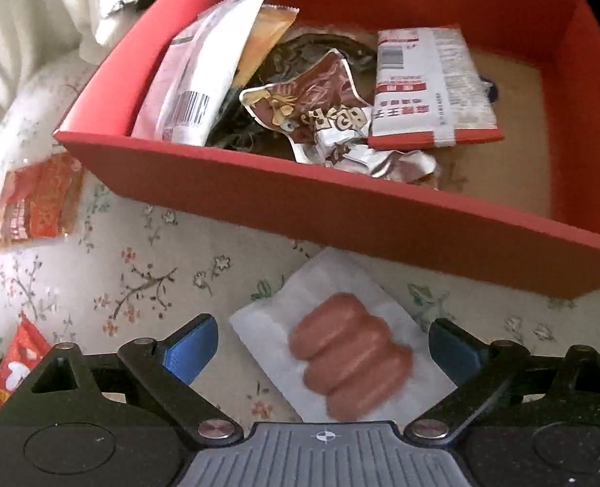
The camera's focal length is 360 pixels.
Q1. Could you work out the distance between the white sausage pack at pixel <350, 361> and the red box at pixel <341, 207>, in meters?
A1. About 0.070 meters.

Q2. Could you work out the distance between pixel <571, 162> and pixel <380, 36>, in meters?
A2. About 0.148 meters.

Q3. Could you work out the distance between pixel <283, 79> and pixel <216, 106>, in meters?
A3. About 0.051 meters.

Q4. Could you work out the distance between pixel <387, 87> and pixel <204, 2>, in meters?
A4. About 0.172 meters.

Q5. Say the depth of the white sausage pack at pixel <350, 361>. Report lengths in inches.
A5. About 6.1 inches.

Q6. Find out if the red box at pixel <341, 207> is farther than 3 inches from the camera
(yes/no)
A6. Yes.

